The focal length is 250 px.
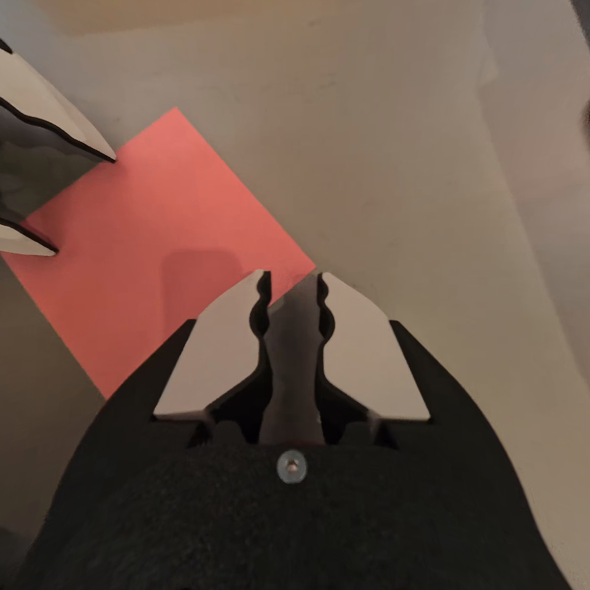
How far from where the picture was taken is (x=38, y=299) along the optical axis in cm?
16.1

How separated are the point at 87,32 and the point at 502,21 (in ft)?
1.001

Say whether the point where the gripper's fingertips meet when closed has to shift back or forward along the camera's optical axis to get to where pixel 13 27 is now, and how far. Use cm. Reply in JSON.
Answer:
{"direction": "forward", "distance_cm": 4.3}

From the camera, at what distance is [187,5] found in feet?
0.610

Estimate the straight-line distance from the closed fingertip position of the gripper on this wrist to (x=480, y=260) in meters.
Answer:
0.121

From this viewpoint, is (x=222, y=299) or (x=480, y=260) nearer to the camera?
(x=222, y=299)

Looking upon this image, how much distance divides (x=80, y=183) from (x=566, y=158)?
330 mm

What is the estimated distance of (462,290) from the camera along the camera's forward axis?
15.7 cm

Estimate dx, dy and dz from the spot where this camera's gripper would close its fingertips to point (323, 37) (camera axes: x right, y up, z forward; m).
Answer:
(0.021, 0.178, 0.038)

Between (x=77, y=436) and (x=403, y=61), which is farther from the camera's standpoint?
(x=403, y=61)

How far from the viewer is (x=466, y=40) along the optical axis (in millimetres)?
178

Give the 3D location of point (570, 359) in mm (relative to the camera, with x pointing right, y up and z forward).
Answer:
(167, -39, 150)

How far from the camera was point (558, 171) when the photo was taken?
16.5 centimetres

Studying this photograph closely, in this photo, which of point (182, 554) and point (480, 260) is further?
point (480, 260)

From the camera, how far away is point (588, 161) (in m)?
0.165

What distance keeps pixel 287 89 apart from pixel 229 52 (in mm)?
52

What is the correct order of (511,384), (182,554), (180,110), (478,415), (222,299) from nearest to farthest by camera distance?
(182,554) < (478,415) < (222,299) < (511,384) < (180,110)

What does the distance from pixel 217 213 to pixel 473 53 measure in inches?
8.49

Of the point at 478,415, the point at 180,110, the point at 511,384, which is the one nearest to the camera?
the point at 478,415

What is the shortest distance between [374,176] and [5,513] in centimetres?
30.8

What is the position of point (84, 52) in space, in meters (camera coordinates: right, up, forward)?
(-0.155, 0.179, 0.182)

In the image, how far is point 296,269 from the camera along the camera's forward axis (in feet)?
0.528

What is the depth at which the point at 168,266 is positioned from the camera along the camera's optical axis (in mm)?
163

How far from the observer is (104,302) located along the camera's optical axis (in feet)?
0.526

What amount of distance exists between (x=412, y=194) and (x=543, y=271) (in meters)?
0.095

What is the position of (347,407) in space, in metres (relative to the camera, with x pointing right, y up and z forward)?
(0.014, -0.030, 0.067)

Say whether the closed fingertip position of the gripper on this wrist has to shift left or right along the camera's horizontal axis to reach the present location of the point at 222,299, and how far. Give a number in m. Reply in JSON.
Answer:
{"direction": "left", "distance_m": 0.030}
